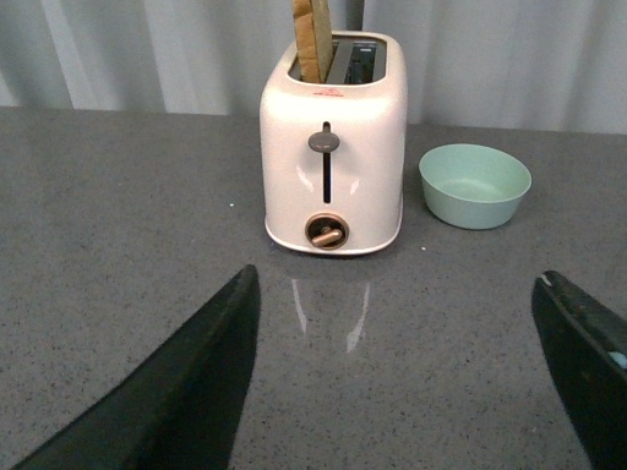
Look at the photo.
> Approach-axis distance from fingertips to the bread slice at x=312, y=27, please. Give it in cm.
35
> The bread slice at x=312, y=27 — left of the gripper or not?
Yes.
